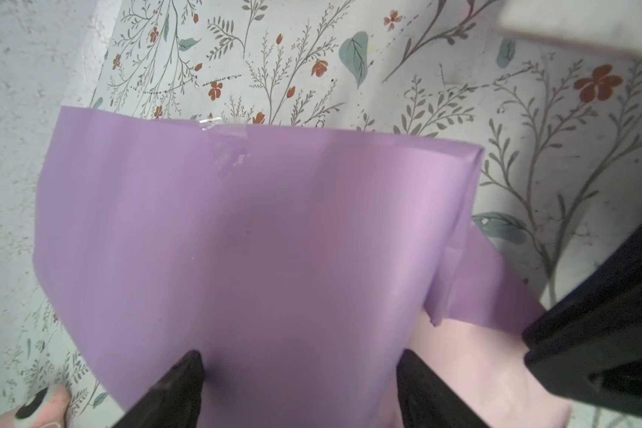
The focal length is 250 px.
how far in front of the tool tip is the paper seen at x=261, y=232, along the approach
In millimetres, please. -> 13
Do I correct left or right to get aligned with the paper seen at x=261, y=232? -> left
